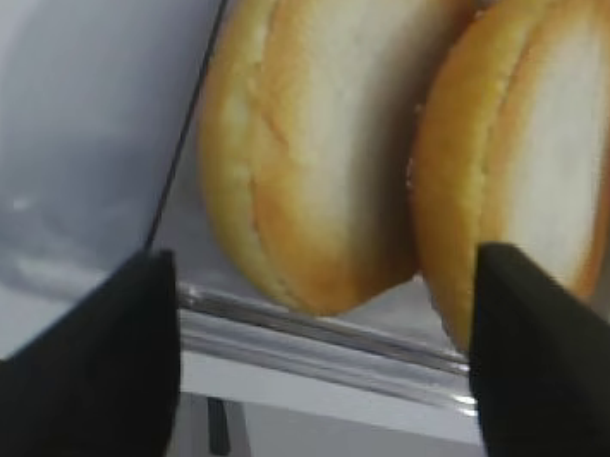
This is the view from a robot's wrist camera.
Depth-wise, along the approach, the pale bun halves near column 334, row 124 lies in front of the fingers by 61 mm.
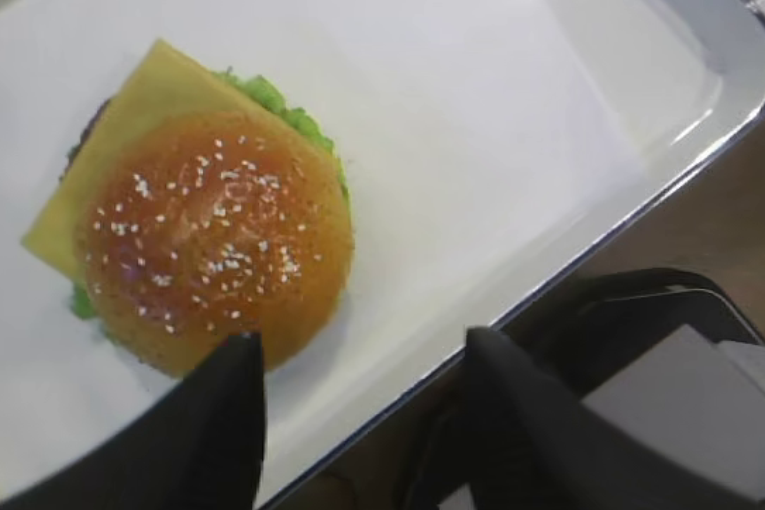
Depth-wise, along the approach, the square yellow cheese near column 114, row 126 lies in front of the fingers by 143 mm.
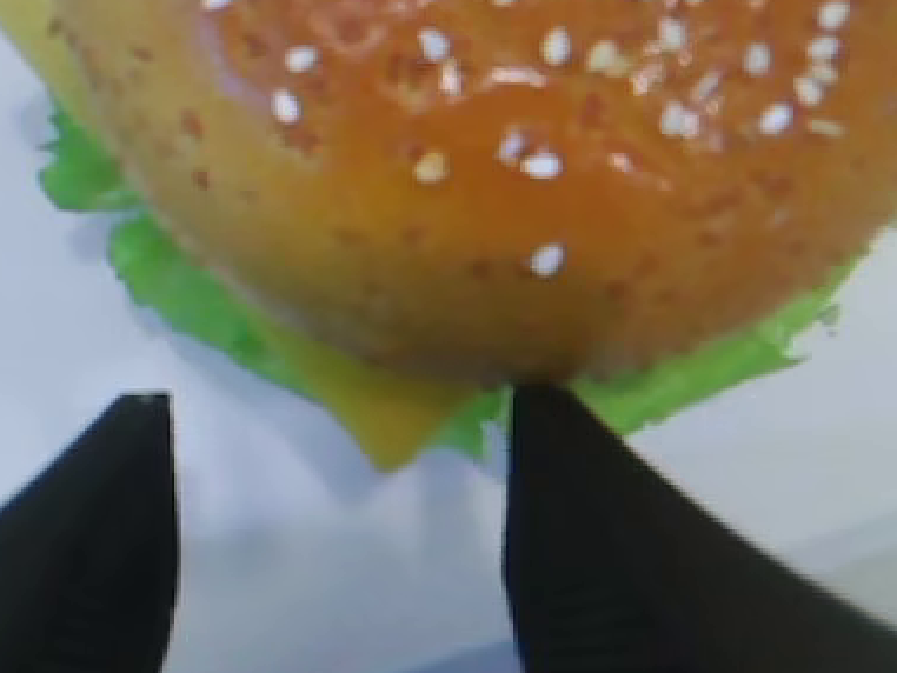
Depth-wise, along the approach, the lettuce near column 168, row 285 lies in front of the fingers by 45 mm.
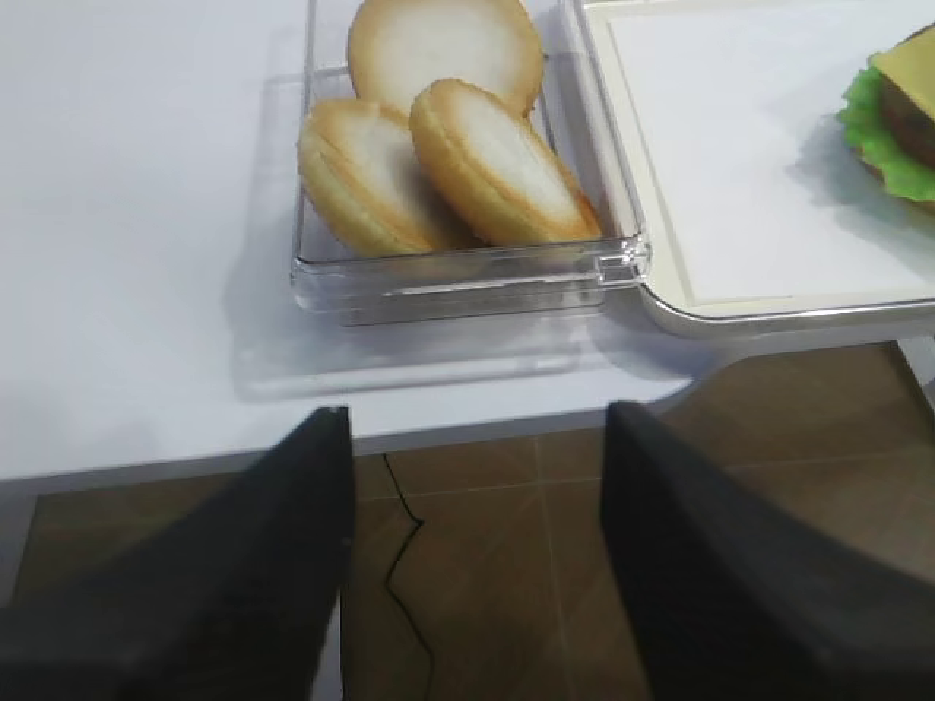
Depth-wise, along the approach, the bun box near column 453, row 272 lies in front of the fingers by 147 mm.
